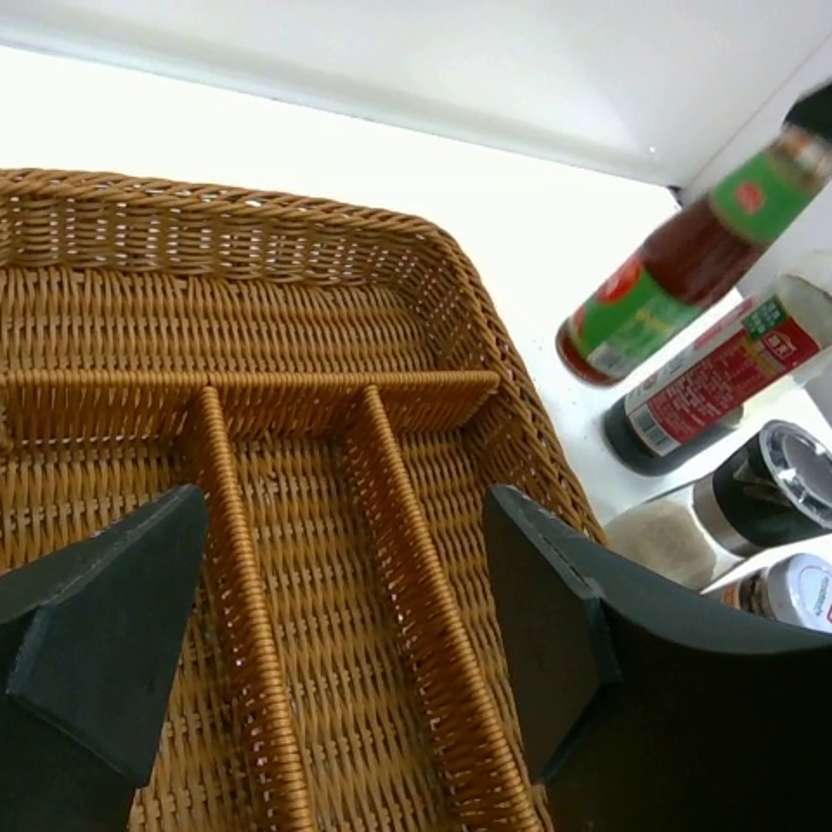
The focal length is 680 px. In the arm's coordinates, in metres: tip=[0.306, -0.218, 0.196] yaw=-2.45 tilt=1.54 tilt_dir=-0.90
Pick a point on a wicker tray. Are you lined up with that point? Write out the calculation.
Wicker tray: at (300, 356)
Spot straight below the gripper: (178, 700)
Error right in the picture ≈ 0.039 m
Error up in the picture ≈ 0.201 m
Picture right, in the arm's axes = (cos(yaw), sin(yaw)) = (cos(-2.45), sin(-2.45)) = (-0.770, -0.638)
Picture up, in the arm's axes = (-sin(yaw), cos(yaw)) = (0.638, -0.770)
Move = error right × picture right + error up × picture up = 0.039 × (-0.770, -0.638) + 0.201 × (0.638, -0.770) = (0.098, -0.180) m
Goal = tip + move = (0.306, -0.218) + (0.098, -0.180) = (0.404, -0.398) m
Length of the move = √(0.098² + (-0.180)²) = 0.205 m
Lined up (within 0.02 m)? 0.205 ≥ 0.02, so no
